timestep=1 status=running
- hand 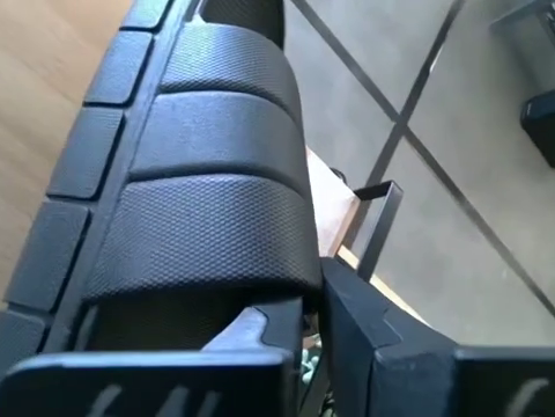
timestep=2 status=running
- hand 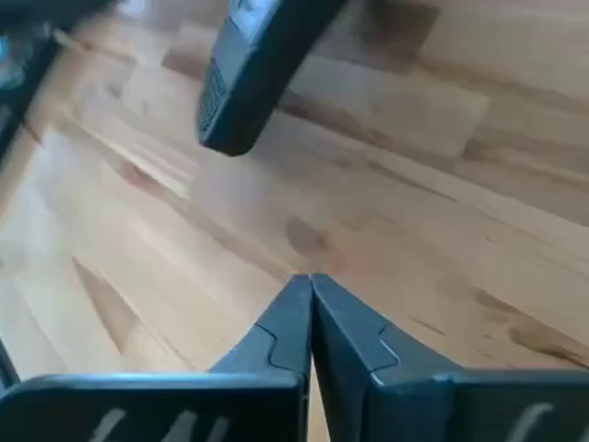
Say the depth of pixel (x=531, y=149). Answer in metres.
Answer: About 0.19 m.
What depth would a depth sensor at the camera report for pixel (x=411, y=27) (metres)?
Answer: About 0.24 m.
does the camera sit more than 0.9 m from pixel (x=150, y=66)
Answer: No.
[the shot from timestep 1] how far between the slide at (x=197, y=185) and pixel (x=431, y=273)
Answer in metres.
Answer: About 2.16 m.
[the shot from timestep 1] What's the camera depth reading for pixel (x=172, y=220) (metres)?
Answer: About 0.09 m.
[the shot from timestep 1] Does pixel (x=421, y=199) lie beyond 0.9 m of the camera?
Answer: Yes.
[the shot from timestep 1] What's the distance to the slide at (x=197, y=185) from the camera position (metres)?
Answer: About 0.10 m.
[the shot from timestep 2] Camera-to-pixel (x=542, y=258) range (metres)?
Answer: About 0.18 m.
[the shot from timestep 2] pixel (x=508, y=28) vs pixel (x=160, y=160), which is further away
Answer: Pixel (x=160, y=160).
